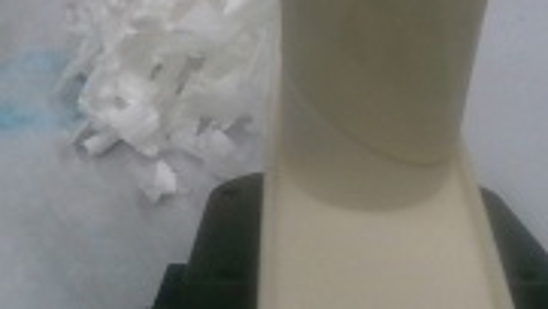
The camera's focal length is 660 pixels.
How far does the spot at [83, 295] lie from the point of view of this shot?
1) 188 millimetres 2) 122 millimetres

1

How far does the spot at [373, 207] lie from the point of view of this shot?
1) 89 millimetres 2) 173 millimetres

1

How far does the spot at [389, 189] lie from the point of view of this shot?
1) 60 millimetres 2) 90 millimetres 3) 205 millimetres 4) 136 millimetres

2

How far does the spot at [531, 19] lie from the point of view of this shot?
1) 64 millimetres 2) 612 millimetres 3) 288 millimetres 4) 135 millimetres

3

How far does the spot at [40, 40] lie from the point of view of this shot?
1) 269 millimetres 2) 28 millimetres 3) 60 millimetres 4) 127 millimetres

1

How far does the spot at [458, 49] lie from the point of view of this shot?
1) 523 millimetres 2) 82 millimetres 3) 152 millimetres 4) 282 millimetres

2

